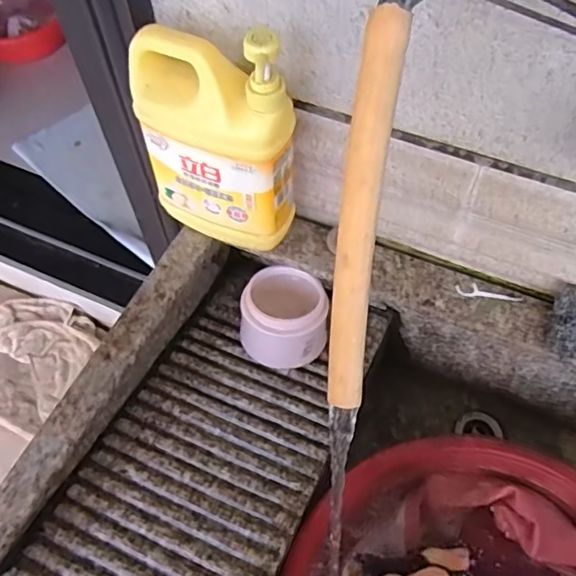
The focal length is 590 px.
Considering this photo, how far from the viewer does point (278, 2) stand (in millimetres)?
480

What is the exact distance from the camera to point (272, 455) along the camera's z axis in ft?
1.963

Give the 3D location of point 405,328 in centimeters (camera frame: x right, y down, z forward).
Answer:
(14.8, 5.1, 73.4)

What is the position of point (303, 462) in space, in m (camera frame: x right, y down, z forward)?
(0.016, 0.178, 0.595)

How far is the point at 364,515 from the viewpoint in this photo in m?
0.599

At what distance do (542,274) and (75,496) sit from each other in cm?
50.0

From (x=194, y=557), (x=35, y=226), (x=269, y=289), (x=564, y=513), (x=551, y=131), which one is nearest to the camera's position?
(x=551, y=131)

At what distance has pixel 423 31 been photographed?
0.443 m

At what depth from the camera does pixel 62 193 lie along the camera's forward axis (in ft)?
4.607

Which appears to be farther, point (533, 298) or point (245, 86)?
point (533, 298)

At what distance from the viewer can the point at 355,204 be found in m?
0.336

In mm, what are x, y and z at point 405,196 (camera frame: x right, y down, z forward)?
(114, -88, 566)

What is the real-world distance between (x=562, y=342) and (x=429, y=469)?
19.2 centimetres

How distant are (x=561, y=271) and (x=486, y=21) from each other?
25.5cm

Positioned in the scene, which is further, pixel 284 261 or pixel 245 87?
pixel 284 261

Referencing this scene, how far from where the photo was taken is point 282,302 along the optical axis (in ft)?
2.400

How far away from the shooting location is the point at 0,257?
4.553ft

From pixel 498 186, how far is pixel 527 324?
6.08 inches

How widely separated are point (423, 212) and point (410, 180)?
43 mm

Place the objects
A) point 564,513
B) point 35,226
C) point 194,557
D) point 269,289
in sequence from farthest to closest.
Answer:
point 35,226 → point 269,289 → point 564,513 → point 194,557

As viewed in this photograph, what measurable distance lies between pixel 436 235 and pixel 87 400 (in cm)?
37.8

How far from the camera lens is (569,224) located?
498 millimetres

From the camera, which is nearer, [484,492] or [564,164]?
[564,164]
